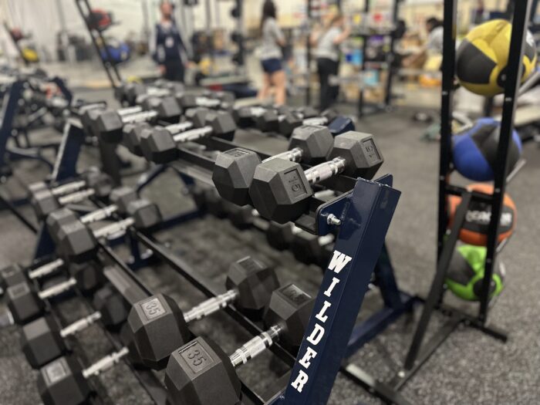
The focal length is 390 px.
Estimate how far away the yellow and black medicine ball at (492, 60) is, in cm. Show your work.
Opposite edges: (455, 58), (537, 58)
Physical size ≈ 22.5 cm
Apparent size = 537 − 455 = 82 px
Depth = focal length × physical size / apparent size = 390 × 22.5 / 82 = 107.0 cm
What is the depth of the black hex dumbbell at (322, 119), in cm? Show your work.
Opposite edges: (279, 124), (354, 121)
Physical size ≈ 25.4 cm
Apparent size = √((354 − 279)² + (124 − 121)²) = 75 px
Depth = focal length × physical size / apparent size = 390 × 25.4 / 75 = 132.1 cm
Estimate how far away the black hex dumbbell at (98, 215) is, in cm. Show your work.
Opposite edges: (47, 229), (135, 196)
Physical size ≈ 35.1 cm
Apparent size = √((135 − 47)² + (229 − 196)²) = 94 px
Depth = focal length × physical size / apparent size = 390 × 35.1 / 94 = 145.6 cm
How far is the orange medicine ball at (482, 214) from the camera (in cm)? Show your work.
Opposite edges: (448, 215), (516, 215)
Physical size ≈ 22.2 cm
Apparent size = 516 − 448 = 68 px
Depth = focal length × physical size / apparent size = 390 × 22.2 / 68 = 127.3 cm
